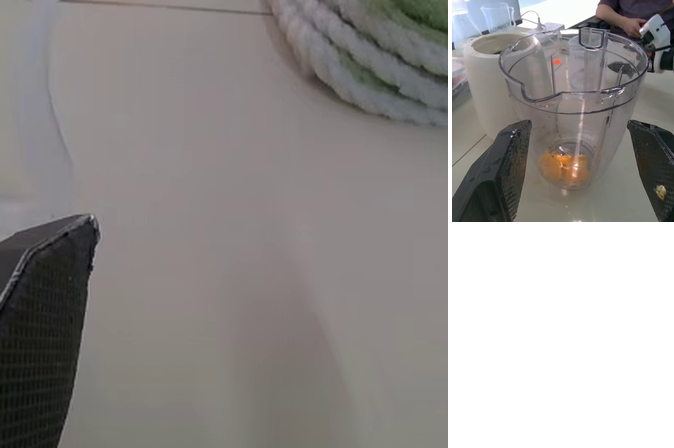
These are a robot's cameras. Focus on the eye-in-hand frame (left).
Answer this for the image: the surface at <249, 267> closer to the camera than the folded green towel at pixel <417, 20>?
Yes
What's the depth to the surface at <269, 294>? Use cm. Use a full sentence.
The camera is separated from the surface at <269, 294> by 15.9 cm.
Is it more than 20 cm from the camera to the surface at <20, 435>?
No
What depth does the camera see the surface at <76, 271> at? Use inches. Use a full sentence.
Looking through the camera, the surface at <76, 271> is about 3.6 in away.
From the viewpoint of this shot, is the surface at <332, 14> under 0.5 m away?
Yes
